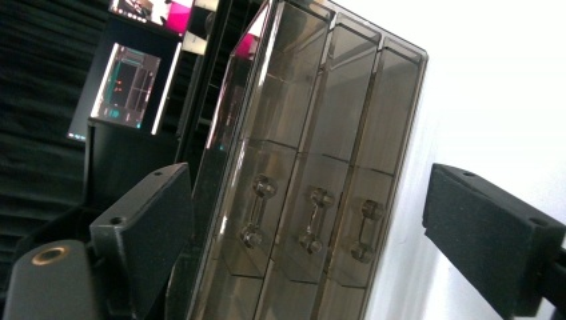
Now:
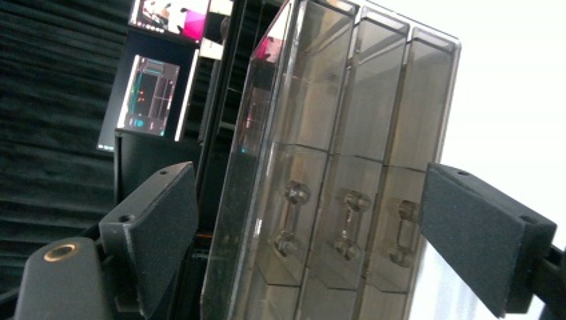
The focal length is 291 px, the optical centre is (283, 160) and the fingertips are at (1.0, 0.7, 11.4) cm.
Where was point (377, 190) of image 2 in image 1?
[342, 188]
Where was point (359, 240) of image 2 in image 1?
[322, 235]
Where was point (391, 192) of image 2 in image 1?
[356, 191]
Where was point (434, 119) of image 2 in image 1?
[400, 124]
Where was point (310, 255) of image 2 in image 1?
[274, 248]
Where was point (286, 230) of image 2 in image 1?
[252, 222]
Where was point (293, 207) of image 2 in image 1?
[259, 200]
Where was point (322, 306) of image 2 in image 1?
[284, 298]
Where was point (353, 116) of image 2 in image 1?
[323, 117]
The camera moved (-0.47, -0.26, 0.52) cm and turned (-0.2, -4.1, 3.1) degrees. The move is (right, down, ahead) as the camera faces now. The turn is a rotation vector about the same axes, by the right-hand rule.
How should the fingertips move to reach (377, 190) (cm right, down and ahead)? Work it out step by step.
Same point in image 1: (342, 188)
Lens distortion: small
Corrected for the turn = (342, 188) rotated by (0.2, 4.1, -3.1) degrees = (365, 184)
Parallax in x = 365 − 377 = -12 px
Pixels from centre = 365 − 283 = 82 px
Depth = (focal length × move right − pixels from centre × move ahead) ÷ parallax = (291 × (-0.47) − 82 × 0.52) ÷ (-12) = (-136.77 − 42.64) ÷ (-12) = -179.41 ÷ (-12) = 15.0 cm
Right of the camera = (x − centre x) × depth ÷ focal length = (377 − 283) × 15.0 ÷ 291 = 4.8 cm
Down from the camera = (y − centre y) × depth ÷ focal length = (190 − 160) × 15.0 ÷ 291 = 1.5 cm
Offset = (right, down, depth) − fingertips = (4.8, 1.5, 15.0) − (1.0, 0.7, 11.4) = (3.8, 0.8, 3.6) cm
Between the fingers? no
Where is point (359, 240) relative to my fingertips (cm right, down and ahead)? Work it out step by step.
Same point in image 1: (322, 235)
Lens distortion: small, but there's too little parallax to triangulate reliably
Depth ≈ 15.6 cm
Right of the camera = (x − centre x) × depth ÷ focal length = (359 − 283) × 15.6 ÷ 291 = 4.1 cm
Down from the camera = (y − centre y) × depth ÷ focal length = (240 − 160) × 15.6 ÷ 291 = 4.3 cm
Offset = (right, down, depth) − fingertips = (4.1, 4.3, 15.6) − (1.0, 0.7, 11.4) = (3.1, 3.6, 4.2) cm
Between the fingers? no
